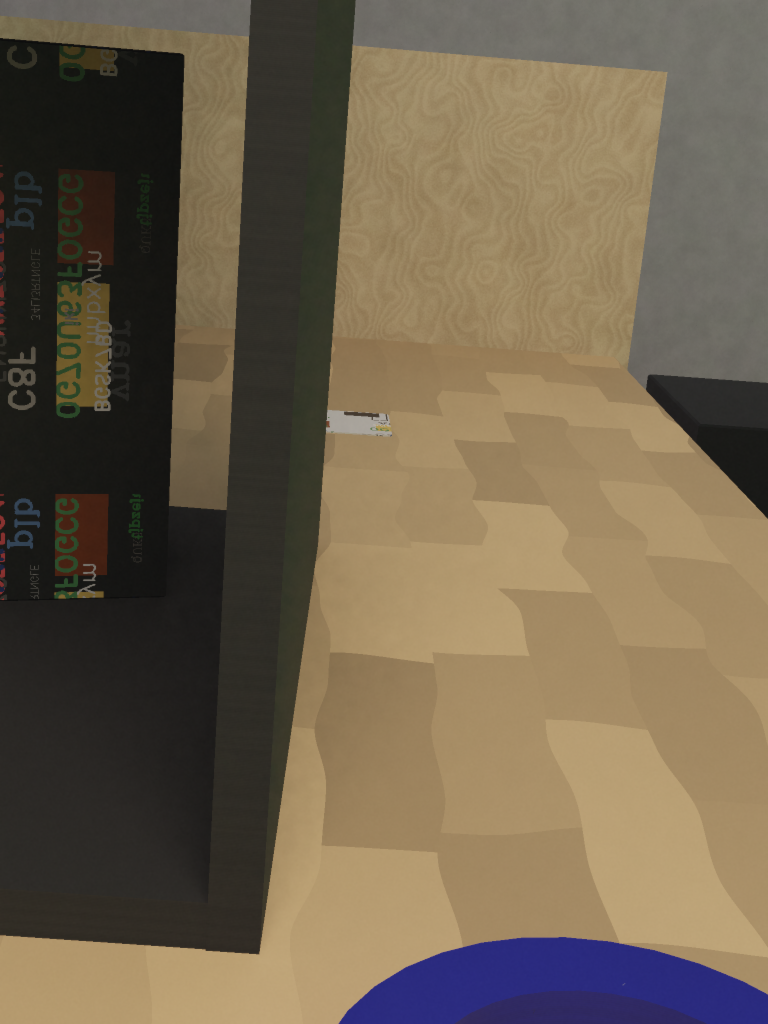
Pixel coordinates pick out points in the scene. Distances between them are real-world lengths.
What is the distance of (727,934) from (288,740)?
142 millimetres

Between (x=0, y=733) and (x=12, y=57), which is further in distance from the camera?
(x=12, y=57)

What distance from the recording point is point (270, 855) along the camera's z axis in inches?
13.99

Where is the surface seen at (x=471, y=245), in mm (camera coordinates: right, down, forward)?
(69, -211, 1099)

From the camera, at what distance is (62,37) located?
1044mm

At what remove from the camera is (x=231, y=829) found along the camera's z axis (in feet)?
1.061

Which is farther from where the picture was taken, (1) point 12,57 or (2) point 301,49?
(1) point 12,57

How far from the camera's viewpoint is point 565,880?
37.6 centimetres

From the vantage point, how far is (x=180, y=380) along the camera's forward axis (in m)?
0.921

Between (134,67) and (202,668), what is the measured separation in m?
0.198

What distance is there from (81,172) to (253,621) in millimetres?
216

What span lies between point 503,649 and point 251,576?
23.7 cm

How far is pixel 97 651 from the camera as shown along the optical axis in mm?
463

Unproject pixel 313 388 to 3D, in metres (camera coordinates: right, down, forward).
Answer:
(-0.021, -0.037, 0.410)

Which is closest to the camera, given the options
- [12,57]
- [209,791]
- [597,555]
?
[209,791]

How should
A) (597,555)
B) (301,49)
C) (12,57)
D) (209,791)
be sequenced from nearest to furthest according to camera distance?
(301,49) < (209,791) < (12,57) < (597,555)

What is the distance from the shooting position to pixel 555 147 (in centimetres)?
107.8

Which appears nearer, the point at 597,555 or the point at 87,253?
the point at 87,253

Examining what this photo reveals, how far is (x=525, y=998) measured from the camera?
289 millimetres

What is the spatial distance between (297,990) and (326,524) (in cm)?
34.8

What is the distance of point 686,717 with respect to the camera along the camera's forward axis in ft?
1.579

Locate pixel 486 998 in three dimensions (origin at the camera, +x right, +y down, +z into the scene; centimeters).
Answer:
(2.1, 10.1, 28.6)

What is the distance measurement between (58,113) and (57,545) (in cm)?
14.9
